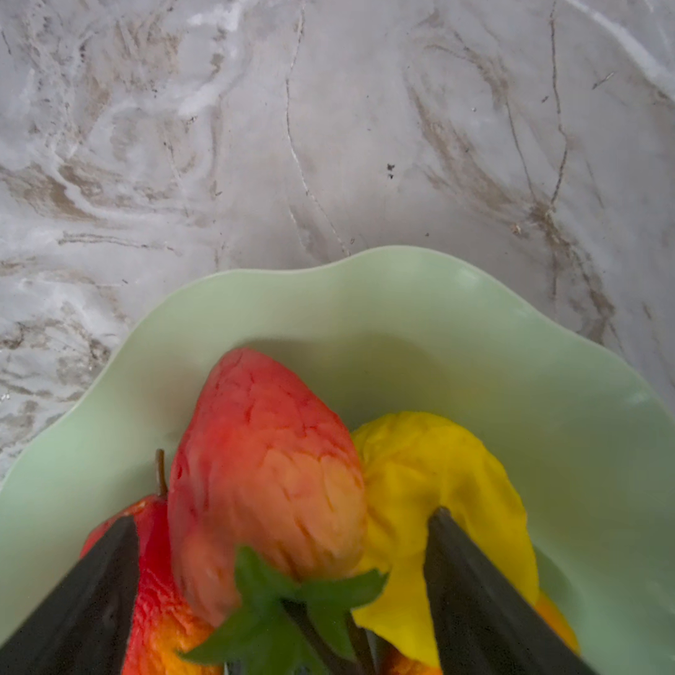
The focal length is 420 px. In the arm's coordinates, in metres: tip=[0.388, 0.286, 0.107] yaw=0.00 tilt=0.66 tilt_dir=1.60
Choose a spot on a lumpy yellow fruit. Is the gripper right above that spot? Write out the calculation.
Lumpy yellow fruit: at (430, 467)
Where the gripper would land: (280, 536)
Gap right in the image ≈ 0.042 m
Gap up in the image ≈ 0.010 m
Image right, in the arm's axes = (cos(yaw), sin(yaw)) = (cos(0.00), sin(0.00)) = (1.000, 0.000)
Image up, in the arm's axes = (-sin(yaw), cos(yaw)) = (0.000, 1.000)
Move = gap right · image right + gap up · image up = 0.042 · (1.000, 0.000) + 0.010 · (0.000, 1.000) = (0.042, 0.010) m
New position = tip + move = (0.388, 0.286) + (0.042, 0.010) = (0.430, 0.296) m
Length of the move = √(0.042² + 0.010²) = 0.043 m
Lined up (within 0.02 m)? 0.043 ≥ 0.02, so no
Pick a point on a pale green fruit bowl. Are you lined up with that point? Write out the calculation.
Pale green fruit bowl: at (397, 327)
Where the gripper would land: (280, 536)
Gap right in the image ≈ 0.038 m
Gap up in the image ≈ 0.049 m
Image right, in the arm's axes = (cos(yaw), sin(yaw)) = (cos(0.00), sin(0.00)) = (1.000, 0.000)
Image up, in the arm's axes = (-sin(yaw), cos(yaw)) = (0.000, 1.000)
Move = gap right · image right + gap up · image up = 0.038 · (1.000, 0.000) + 0.049 · (0.000, 1.000) = (0.038, 0.049) m
New position = tip + move = (0.388, 0.286) + (0.038, 0.049) = (0.426, 0.335) m
Length of the move = √(0.038² + 0.049²) = 0.062 m
Lined up (within 0.02 m)? 0.062 ≥ 0.02, so no
